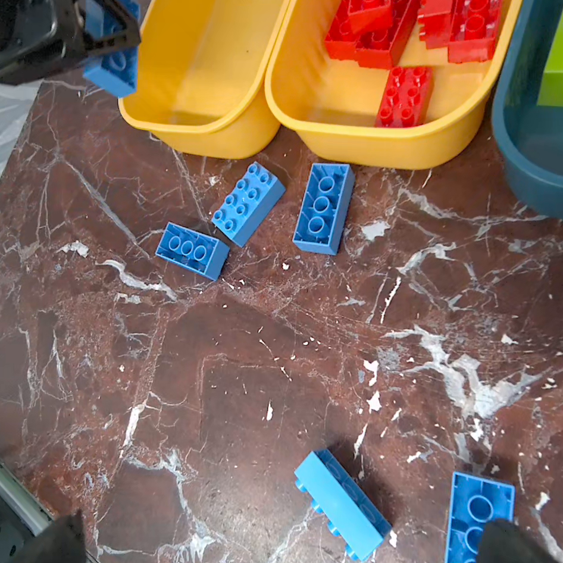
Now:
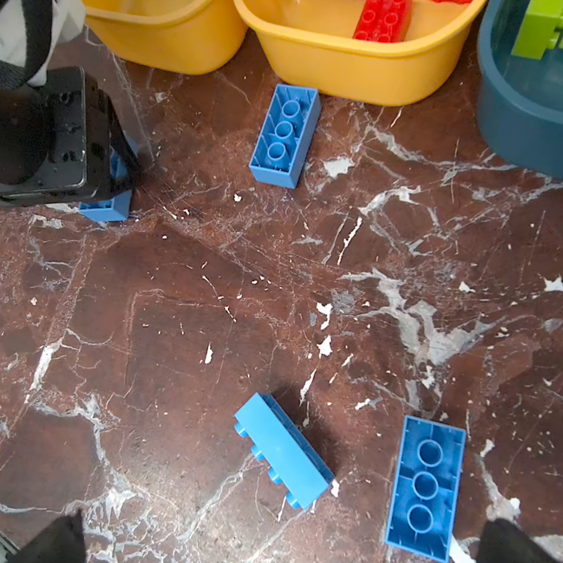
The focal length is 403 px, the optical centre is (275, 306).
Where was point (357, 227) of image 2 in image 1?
[397, 286]
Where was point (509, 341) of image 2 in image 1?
[557, 392]
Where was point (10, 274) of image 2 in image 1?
[102, 345]
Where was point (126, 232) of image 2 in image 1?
[192, 304]
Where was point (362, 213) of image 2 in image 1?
[401, 272]
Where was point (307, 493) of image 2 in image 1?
[364, 546]
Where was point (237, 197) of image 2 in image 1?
[285, 265]
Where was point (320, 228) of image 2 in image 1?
[362, 289]
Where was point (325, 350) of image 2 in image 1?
[374, 406]
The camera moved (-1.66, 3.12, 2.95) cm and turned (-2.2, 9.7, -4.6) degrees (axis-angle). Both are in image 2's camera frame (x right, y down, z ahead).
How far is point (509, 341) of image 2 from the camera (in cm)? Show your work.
Match in image 1: (557, 392)
Lens distortion: small
Corrected for the turn = (557, 392) rotated by (2.2, -9.7, 4.6) degrees = (458, 386)
Disparity in x = 458 − 509 = -51 px
Pixels from centre = 458 − 275 = 183 px
Depth = (focal length × move right − pixels from centre × move ahead) / disparity = (403 × (-1.66) − 183 × 2.95) / (-51) = (-668.98 − 539.85) / (-51) = -1208.83 / (-51) = 23.7 cm
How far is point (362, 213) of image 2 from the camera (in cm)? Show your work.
Match in image 1: (401, 272)
Lens distortion: small, but non-square pixels can throw off triangulation
Estimated depth ≈ 28.1 cm
